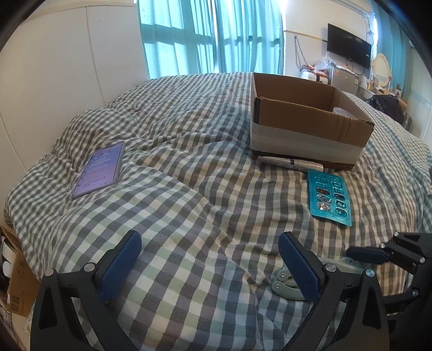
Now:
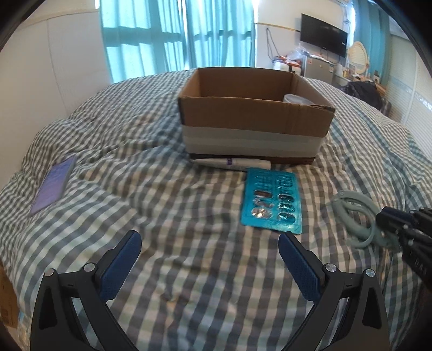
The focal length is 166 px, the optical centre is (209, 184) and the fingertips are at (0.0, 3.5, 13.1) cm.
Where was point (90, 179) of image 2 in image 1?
[150, 165]
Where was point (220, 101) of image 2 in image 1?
[289, 107]
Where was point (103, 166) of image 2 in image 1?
[163, 154]
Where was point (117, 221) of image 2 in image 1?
[195, 207]
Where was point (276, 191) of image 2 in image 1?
[331, 190]
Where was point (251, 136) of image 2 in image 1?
[311, 140]
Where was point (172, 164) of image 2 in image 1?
[240, 159]
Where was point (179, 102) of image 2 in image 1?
[256, 102]
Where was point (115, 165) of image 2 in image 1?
[179, 155]
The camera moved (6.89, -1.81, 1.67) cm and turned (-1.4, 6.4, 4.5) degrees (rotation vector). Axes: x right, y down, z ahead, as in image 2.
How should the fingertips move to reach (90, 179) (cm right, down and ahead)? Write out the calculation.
Same point in image 1: (150, 165)
Lens distortion: too large to triangulate
Estimated depth ≈ 21.7 cm
Right of the camera ≈ -19.2 cm
Down from the camera ≈ -0.9 cm
From the fingertips = (right, down, depth) − fingertips = (-19.2, -0.9, 21.7) − (0.0, 3.5, 13.1) = (-19.2, -4.4, 8.6) cm
Between the fingers? no
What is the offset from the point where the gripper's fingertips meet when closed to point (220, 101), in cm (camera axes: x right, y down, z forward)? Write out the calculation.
Same point in image 1: (289, 107)
Lens distortion: too large to triangulate
Estimated depth ≈ 17.6 cm
Right of the camera ≈ 1.3 cm
Down from the camera ≈ -9.7 cm
From the fingertips = (right, down, depth) − fingertips = (1.3, -9.7, 17.6) − (0.0, 3.5, 13.1) = (1.3, -13.2, 4.5) cm
Between the fingers? no
